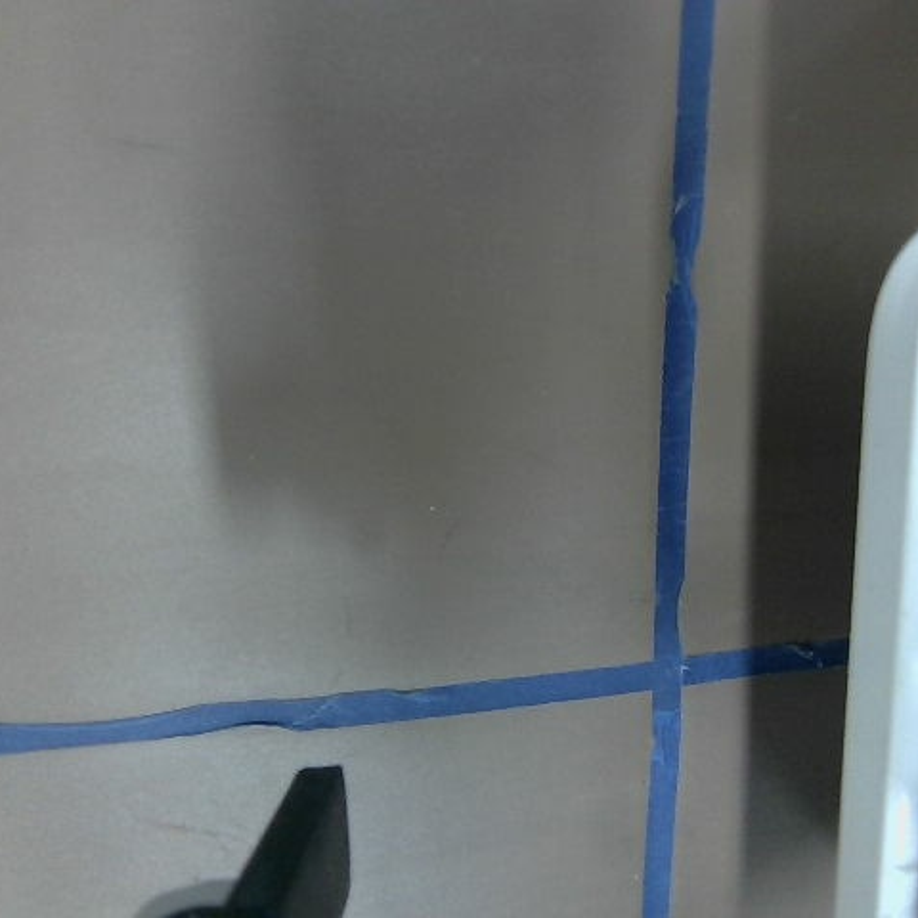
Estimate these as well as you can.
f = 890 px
For a straight-on approach to the white metal handle at <907, 574>, shift the end effector 52 mm to the right and 38 mm up.
